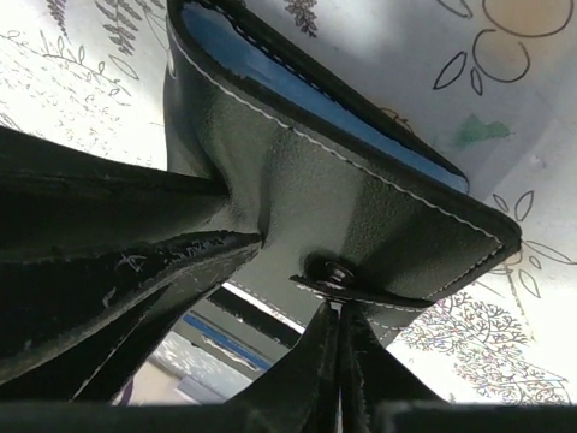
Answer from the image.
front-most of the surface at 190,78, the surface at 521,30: The surface at 521,30.
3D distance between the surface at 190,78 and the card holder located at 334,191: 3.6cm.
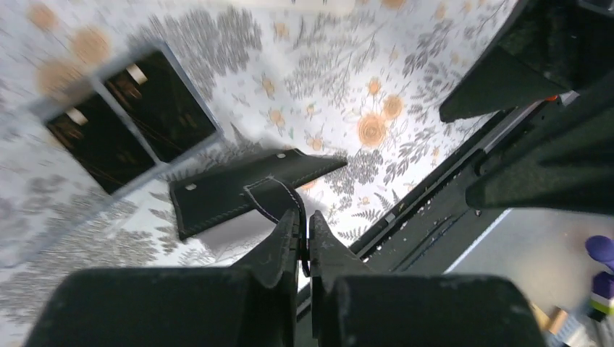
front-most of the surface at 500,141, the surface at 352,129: The surface at 352,129.
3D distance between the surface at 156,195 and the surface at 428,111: 35.6cm.
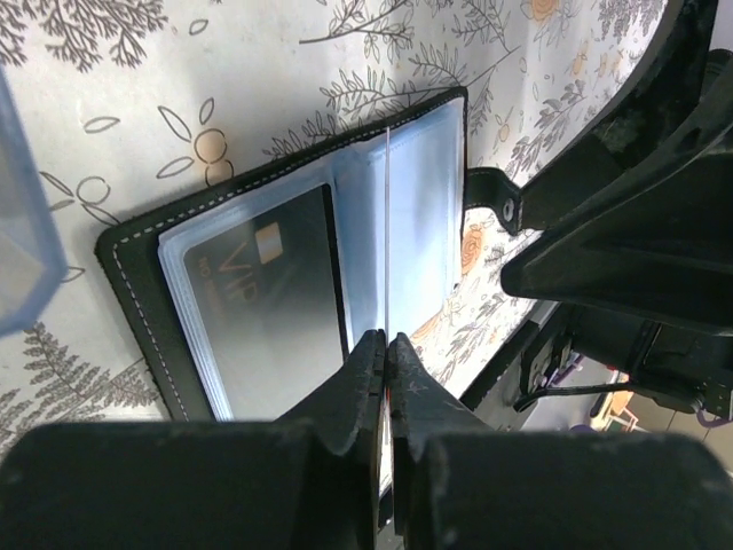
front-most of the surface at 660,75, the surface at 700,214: The surface at 700,214.
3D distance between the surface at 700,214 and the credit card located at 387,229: 10.4cm.
